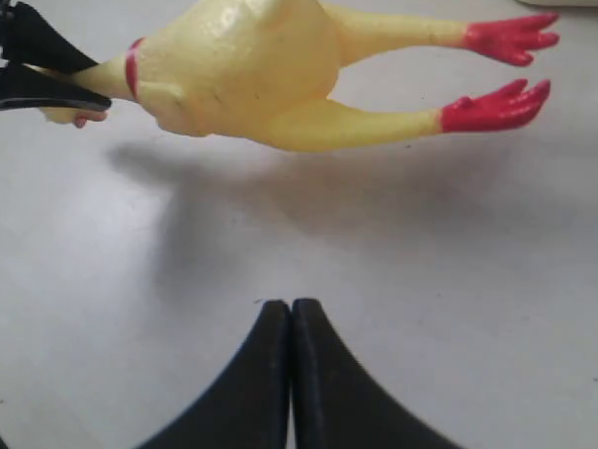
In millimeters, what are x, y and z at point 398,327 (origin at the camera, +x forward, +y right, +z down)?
(271, 55, 56)

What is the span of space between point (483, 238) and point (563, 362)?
7.2 cm

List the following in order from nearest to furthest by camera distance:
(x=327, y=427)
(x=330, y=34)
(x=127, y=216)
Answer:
(x=327, y=427) < (x=330, y=34) < (x=127, y=216)

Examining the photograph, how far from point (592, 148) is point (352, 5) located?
21.6 cm

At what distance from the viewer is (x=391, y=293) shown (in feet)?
0.919

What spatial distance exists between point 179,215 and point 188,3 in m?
0.242

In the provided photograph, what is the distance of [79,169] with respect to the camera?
421mm

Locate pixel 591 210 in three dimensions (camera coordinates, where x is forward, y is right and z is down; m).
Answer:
(0.263, 0.155, -0.008)

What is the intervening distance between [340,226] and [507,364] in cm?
12.0

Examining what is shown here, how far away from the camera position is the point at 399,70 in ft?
1.139

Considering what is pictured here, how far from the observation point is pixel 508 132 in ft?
0.976

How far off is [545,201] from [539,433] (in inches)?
4.70

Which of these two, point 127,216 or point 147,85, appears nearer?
point 147,85

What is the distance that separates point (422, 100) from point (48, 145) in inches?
13.35

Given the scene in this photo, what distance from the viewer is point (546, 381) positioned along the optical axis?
0.237 m

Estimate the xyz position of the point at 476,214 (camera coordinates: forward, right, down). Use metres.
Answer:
(0.283, 0.102, -0.006)

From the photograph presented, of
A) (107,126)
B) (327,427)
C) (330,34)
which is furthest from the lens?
(107,126)

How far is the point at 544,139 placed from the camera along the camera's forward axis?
28.8cm

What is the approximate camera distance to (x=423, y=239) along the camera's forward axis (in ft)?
0.943

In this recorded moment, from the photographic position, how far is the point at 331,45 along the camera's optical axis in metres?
0.227

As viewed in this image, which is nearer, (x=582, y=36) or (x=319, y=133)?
(x=319, y=133)

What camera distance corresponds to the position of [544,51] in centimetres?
31.3

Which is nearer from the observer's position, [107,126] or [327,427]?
[327,427]
